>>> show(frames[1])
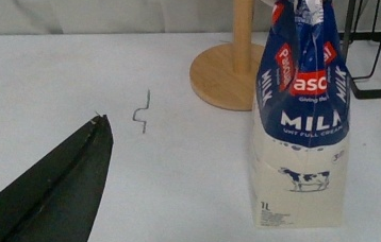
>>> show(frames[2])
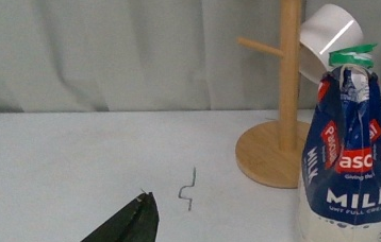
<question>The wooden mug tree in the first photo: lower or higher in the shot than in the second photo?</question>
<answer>higher</answer>
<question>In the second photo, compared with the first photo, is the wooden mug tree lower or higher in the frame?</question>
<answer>lower</answer>
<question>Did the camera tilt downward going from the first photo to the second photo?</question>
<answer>no</answer>
